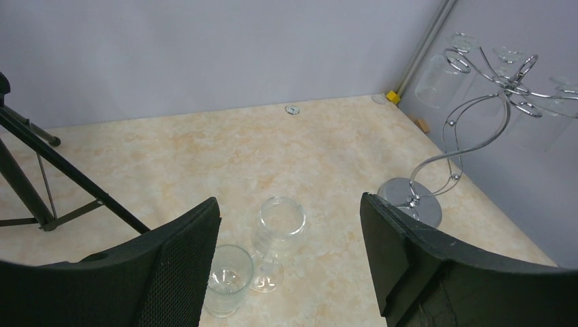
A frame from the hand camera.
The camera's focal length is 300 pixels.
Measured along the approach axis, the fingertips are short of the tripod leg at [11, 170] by 5.5 inches.
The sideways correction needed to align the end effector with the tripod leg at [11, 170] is 13.5 inches left.
